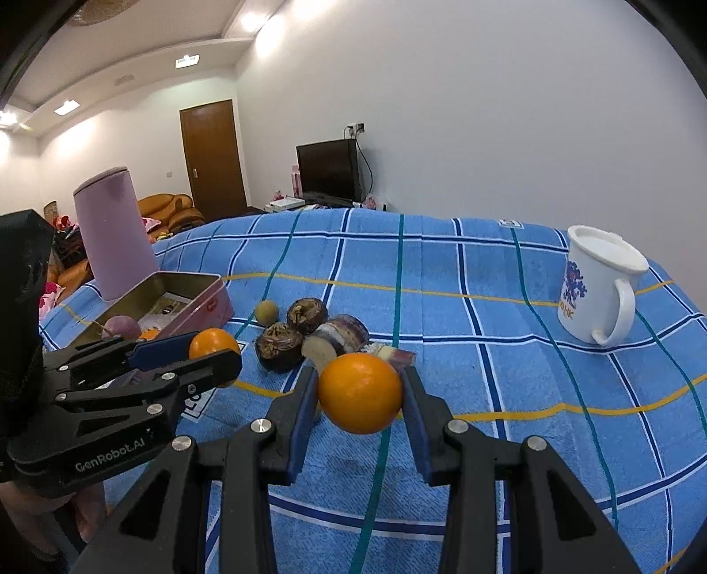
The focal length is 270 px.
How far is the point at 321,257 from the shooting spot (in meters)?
0.346

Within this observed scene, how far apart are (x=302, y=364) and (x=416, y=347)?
97 mm

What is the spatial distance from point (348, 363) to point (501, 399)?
125mm

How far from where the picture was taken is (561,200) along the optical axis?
2.704ft

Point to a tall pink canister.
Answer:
(115,238)

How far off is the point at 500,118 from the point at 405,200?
0.783 metres

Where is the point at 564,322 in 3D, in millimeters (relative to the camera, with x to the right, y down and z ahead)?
(218, 19, 225)

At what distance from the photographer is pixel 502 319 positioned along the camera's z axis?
0.794 feet

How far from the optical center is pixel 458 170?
3.878 feet

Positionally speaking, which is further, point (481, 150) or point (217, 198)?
point (217, 198)

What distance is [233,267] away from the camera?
35.3 cm

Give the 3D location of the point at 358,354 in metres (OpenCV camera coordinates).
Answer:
(0.000, 0.021, 0.114)

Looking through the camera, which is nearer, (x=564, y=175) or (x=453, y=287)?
(x=453, y=287)

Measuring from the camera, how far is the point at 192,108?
2.721 metres

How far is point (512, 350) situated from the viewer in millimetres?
200

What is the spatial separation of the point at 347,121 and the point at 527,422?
203.7cm

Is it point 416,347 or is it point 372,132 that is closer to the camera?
point 416,347

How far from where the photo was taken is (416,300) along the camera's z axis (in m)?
0.281
